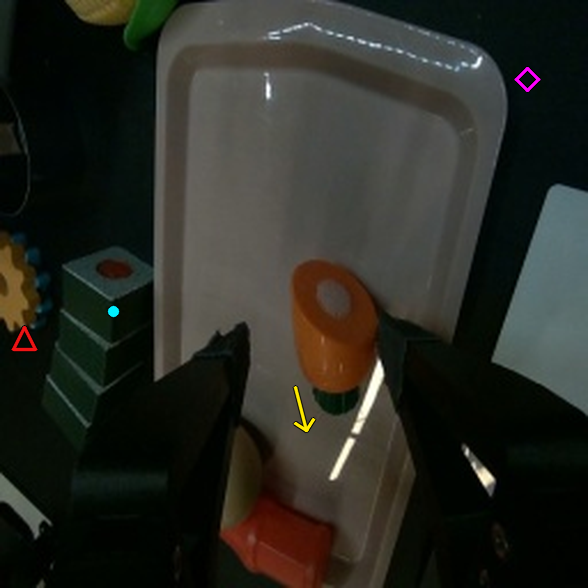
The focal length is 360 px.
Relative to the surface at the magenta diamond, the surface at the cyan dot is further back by 65 mm.
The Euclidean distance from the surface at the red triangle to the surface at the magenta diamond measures 359 mm.
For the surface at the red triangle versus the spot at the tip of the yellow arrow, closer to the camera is the spot at the tip of the yellow arrow.
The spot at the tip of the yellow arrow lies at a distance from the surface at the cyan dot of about 112 mm.
